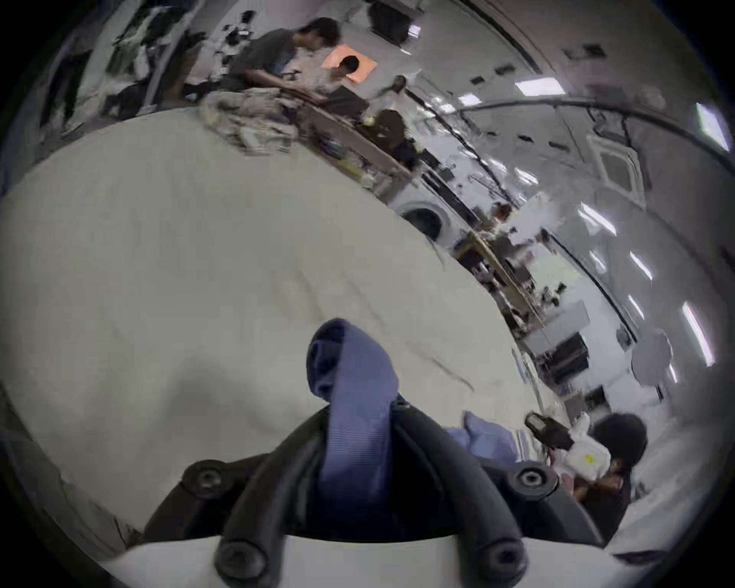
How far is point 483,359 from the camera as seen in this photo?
635mm

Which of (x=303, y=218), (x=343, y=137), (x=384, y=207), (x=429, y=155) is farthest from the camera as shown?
(x=429, y=155)

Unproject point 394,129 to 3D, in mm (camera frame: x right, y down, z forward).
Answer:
(168, -1024, 1096)

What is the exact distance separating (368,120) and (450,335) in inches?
50.09

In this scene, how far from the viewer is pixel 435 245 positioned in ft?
3.613

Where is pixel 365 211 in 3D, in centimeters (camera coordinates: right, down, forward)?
(-0.8, -29.4, 73.6)

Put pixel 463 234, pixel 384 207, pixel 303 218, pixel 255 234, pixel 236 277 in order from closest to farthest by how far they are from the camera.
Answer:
pixel 236 277, pixel 255 234, pixel 303 218, pixel 384 207, pixel 463 234

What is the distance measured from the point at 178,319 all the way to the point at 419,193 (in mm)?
1427

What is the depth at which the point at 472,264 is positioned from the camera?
2353 millimetres

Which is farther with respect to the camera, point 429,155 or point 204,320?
point 429,155

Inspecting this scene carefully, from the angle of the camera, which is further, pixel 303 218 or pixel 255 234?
pixel 303 218

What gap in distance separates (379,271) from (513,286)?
1.769 meters

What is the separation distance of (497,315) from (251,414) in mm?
1355

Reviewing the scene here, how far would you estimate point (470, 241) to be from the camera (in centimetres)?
153.9

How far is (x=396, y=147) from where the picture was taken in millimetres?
1247

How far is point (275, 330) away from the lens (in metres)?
0.261

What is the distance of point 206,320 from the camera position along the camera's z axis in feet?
0.670

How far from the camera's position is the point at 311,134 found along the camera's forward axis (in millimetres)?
1511

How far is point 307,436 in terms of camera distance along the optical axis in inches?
2.78

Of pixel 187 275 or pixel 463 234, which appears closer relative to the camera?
pixel 187 275

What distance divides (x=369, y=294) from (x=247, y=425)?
32.1cm

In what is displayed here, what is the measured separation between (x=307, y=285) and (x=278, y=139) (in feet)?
1.856

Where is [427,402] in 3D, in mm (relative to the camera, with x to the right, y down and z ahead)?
(108, 196, 355)
